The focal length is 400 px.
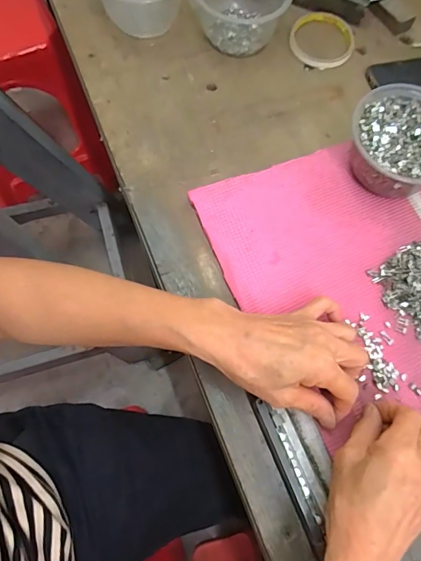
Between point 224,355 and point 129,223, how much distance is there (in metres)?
0.935

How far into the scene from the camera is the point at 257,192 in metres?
0.429

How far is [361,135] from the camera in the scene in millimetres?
394

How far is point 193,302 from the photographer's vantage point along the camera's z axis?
32.6 cm

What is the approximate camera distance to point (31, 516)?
1.267ft

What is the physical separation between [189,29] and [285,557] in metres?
0.578

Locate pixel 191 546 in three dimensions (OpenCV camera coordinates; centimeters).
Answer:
(-4.3, 61.6, 92.5)

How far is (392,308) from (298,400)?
0.145 m

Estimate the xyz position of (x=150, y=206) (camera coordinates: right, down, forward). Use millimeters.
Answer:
(-62, -78, 434)

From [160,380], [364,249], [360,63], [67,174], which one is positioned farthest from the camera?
[160,380]

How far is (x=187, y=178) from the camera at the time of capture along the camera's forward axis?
17.53 inches

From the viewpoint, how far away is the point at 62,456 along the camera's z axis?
1.515 ft

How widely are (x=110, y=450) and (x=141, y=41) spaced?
0.510 metres

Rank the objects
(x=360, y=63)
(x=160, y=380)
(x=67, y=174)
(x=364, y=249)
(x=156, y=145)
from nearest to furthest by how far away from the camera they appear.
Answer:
1. (x=364, y=249)
2. (x=156, y=145)
3. (x=360, y=63)
4. (x=67, y=174)
5. (x=160, y=380)

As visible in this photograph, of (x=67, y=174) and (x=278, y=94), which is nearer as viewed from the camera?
(x=278, y=94)

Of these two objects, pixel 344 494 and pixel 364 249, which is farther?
pixel 364 249

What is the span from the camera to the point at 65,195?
0.993 m

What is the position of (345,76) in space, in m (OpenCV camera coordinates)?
(0.171, -0.257, 0.505)

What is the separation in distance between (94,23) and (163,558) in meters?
0.965

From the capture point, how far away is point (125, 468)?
500 millimetres

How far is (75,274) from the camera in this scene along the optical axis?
0.339 meters

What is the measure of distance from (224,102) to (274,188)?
0.133 metres

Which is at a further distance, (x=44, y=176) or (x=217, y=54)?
(x=44, y=176)
